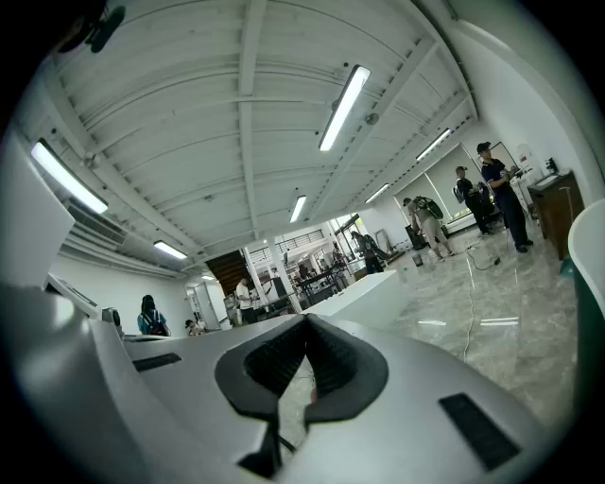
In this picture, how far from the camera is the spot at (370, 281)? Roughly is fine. roughly 2.0 m
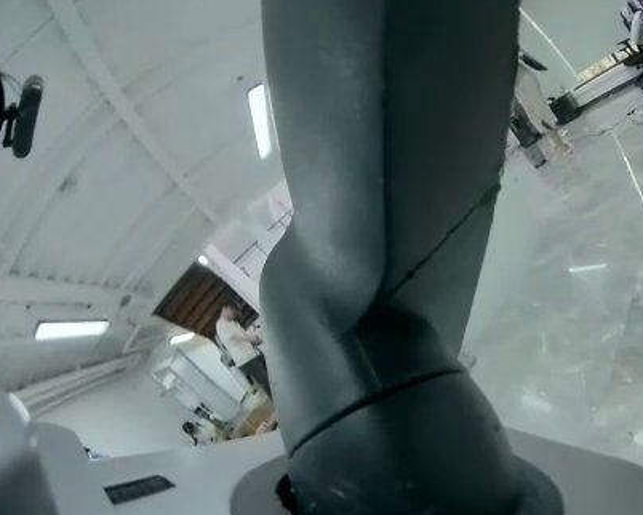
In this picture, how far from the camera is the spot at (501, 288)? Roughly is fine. roughly 1.0 m
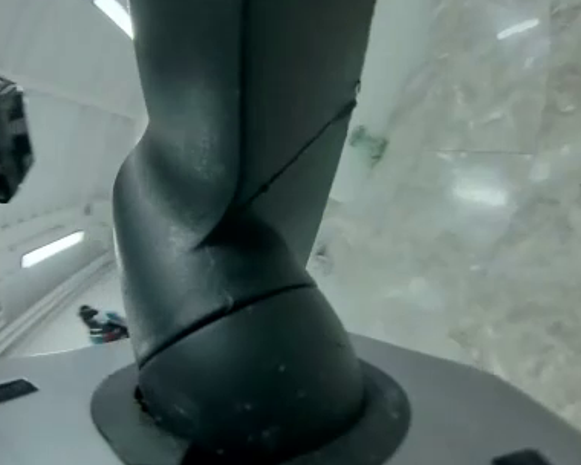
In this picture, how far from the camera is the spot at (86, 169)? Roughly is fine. roughly 2.6 m
